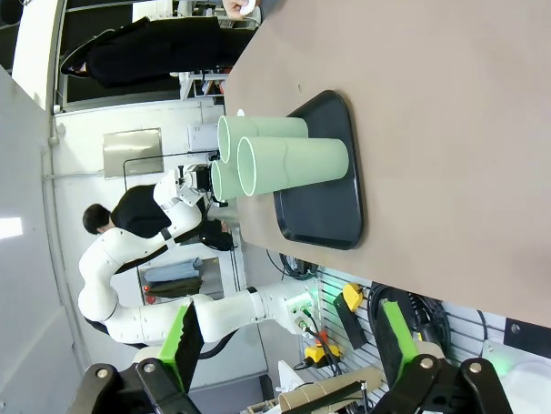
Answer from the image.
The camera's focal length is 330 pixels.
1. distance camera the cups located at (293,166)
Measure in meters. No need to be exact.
Around 0.46 meters.
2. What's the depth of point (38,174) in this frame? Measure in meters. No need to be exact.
Around 3.20 meters.
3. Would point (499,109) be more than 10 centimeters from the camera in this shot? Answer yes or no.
Yes.
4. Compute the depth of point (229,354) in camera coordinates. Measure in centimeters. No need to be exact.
Around 450 centimeters.
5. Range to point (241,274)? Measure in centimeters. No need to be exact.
Around 433 centimeters.
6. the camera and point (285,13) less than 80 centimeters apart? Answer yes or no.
Yes.
